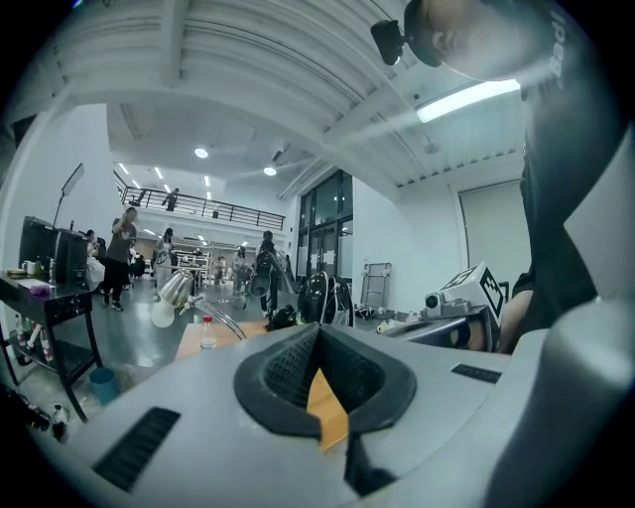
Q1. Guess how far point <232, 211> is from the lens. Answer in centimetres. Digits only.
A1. 531.3

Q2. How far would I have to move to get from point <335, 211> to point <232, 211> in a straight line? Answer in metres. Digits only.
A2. 3.977

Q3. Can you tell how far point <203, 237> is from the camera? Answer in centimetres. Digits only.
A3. 488.5

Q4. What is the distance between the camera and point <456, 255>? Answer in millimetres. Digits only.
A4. 1878

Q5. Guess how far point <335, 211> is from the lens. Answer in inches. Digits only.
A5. 183.0

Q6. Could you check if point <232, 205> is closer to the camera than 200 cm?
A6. No

